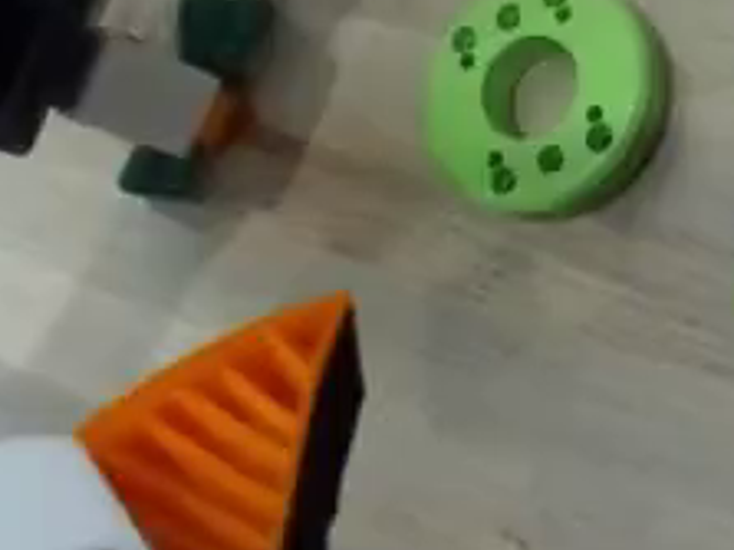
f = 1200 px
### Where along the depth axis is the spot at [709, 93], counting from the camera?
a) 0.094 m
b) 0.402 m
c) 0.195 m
b) 0.402 m

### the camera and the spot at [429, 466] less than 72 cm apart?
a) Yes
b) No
a) Yes

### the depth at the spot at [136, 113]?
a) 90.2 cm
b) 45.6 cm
b) 45.6 cm

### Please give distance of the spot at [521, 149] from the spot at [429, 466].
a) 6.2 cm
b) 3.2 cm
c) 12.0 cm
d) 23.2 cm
c) 12.0 cm

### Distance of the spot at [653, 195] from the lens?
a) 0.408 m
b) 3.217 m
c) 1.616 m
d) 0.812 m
a) 0.408 m

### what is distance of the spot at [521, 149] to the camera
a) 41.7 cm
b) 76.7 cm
a) 41.7 cm

